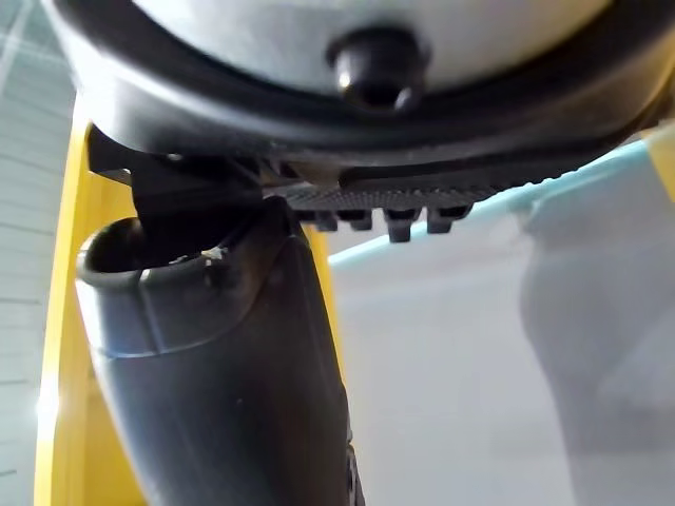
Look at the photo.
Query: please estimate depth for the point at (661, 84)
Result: Roughly 0.053 metres.
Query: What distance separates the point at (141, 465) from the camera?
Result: Somewhere near 0.062 metres.
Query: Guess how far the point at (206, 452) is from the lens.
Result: It's 0.060 metres away.
